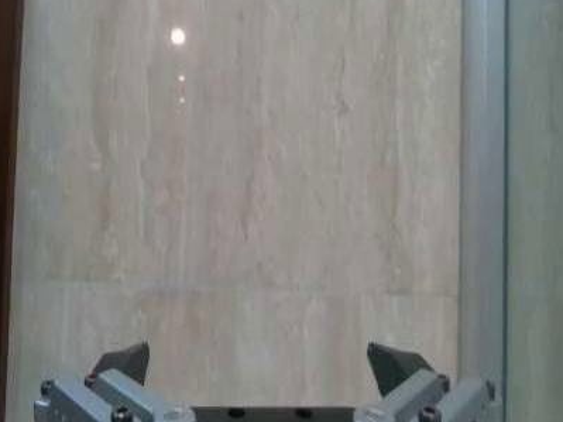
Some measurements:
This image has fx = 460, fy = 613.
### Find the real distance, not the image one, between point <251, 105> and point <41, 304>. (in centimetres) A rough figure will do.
Approximately 28 centimetres.

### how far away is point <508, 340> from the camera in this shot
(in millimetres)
535 millimetres, roughly.

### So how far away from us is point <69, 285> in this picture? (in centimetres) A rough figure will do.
I'd say 47 centimetres.

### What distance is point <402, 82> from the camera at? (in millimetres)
Looks like 539 millimetres.

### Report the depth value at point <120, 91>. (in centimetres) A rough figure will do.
Its depth is about 48 centimetres.

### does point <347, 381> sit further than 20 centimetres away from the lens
yes

